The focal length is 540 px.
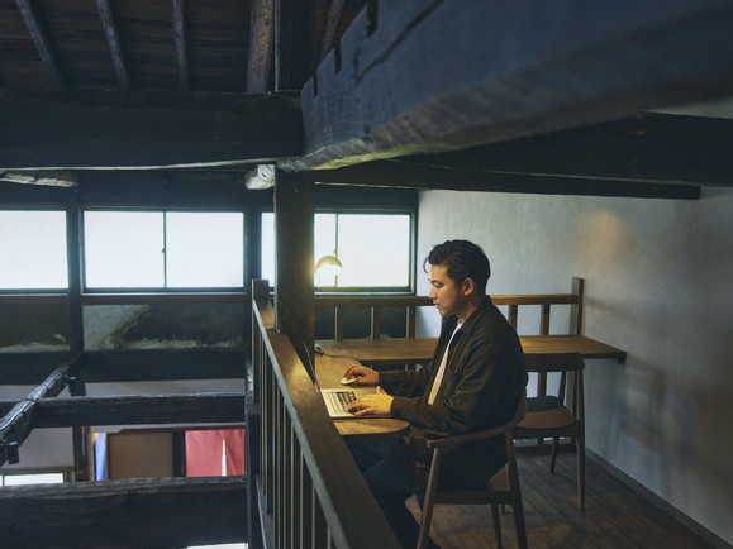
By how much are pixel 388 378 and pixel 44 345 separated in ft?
23.0

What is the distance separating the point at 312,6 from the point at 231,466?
8.05 metres

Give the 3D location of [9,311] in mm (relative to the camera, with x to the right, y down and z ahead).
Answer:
(-5205, 544, 7684)

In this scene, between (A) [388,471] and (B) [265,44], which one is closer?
(A) [388,471]

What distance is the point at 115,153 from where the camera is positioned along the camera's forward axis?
187 centimetres

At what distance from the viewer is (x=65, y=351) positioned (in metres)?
7.85

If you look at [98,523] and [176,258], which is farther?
[176,258]

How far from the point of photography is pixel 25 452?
27.1 feet

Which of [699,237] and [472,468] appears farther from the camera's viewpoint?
[699,237]

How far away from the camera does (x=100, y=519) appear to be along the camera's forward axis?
11.1ft

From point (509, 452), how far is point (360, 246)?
6.69 m

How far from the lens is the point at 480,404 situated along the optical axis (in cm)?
214

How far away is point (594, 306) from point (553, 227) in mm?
842

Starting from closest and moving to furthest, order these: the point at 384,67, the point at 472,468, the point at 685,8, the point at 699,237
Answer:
the point at 685,8
the point at 384,67
the point at 472,468
the point at 699,237

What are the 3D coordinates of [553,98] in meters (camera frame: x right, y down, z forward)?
(0.17, -0.16, 0.50)

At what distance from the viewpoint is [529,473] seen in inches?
154

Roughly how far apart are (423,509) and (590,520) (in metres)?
1.66

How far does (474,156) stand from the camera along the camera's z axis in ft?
6.32

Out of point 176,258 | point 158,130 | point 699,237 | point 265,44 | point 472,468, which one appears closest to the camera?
point 158,130

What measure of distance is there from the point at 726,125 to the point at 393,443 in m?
1.91

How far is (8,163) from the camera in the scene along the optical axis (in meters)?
1.82

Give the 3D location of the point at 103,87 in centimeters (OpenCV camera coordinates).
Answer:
(-271, -192, 545)

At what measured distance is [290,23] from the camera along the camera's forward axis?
9.25 feet
